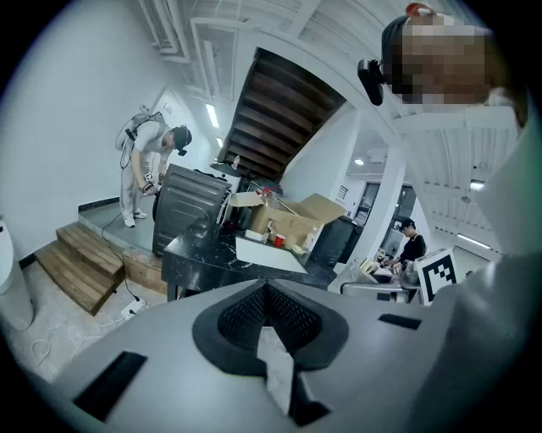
Point <233, 107> is it farther from camera than point <265, 244>? yes
Does the gap between the lens and point <316, 270> exceed 2 ft? yes
Please report the distance between the lens and point <353, 208>. [feet] Its depth is about 16.1 ft.
how far apart point <189, 194> and point <316, 270>
[feet] My estimate is 3.6 ft.
What is the direct line distance between point <353, 208> and point <233, 107>? [feet] Estimated: 18.1 ft.
Kindly provide the distance between point <284, 162> and point <226, 150>. [feet] Around 4.1 ft.
